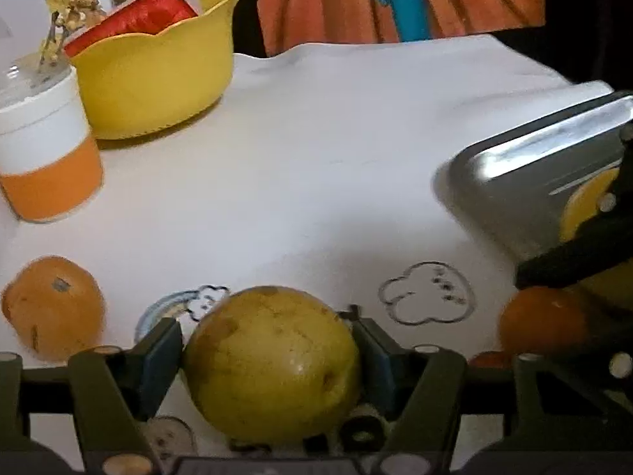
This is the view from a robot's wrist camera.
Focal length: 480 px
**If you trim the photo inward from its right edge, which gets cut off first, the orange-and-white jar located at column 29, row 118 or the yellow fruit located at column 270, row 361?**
The yellow fruit

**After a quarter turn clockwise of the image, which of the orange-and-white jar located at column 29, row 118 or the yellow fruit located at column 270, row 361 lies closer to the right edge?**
The orange-and-white jar

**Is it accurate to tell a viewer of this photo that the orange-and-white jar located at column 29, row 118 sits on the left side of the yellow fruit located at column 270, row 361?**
Yes

